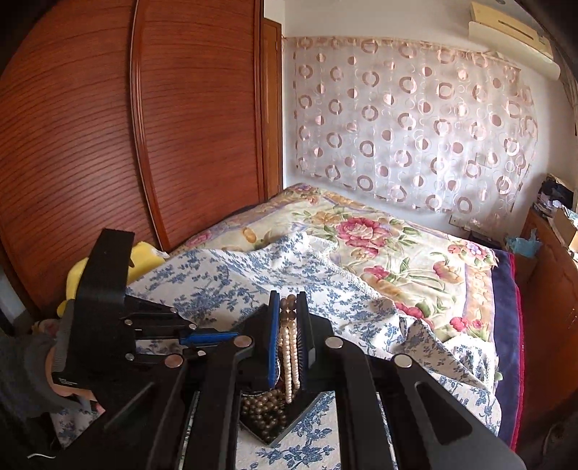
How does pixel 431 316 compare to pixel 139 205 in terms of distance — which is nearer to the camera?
pixel 431 316

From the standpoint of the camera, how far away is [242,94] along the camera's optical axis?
38.28 inches

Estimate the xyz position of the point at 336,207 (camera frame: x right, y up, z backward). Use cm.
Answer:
(28.7, 21.6, -128.1)

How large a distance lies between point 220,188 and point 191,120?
398mm

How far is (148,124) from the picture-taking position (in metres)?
0.654

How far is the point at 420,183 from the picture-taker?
159.4cm

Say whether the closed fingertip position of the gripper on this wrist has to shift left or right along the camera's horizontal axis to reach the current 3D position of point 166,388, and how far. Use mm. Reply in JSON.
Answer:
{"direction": "left", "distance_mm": 39}

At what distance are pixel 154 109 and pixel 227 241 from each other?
0.639 m

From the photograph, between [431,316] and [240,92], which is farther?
[240,92]

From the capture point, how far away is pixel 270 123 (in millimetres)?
1907

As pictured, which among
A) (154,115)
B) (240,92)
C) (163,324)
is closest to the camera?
(163,324)

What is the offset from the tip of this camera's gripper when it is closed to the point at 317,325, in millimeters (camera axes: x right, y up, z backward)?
(12, 1, 37)

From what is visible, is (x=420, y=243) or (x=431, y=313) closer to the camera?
(x=431, y=313)

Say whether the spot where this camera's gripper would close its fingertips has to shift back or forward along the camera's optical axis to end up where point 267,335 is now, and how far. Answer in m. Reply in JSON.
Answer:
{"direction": "back", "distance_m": 0.044}

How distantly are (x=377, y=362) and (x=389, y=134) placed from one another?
194.2 cm

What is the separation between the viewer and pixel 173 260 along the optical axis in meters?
0.449

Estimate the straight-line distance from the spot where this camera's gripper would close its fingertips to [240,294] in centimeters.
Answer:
25.9

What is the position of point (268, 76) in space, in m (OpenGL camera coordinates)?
(-0.178, 1.546, -1.630)

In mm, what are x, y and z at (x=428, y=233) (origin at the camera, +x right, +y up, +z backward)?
(769, 58, -1039)

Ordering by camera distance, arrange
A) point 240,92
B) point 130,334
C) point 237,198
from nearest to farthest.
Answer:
point 130,334, point 240,92, point 237,198

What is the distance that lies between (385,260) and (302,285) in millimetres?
443

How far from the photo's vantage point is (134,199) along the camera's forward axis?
757mm

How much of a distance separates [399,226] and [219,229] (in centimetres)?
91.8

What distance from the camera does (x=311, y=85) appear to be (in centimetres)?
168.7

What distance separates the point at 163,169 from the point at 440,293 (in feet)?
4.028

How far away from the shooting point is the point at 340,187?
6.815 feet

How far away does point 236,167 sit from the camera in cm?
114.7
